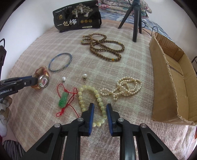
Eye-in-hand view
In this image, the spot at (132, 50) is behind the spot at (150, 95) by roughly 6.3 cm.
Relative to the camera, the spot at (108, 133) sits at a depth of 10.1 cm.
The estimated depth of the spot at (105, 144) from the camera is 9.2 cm.
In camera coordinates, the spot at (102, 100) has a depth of 12.6 cm.
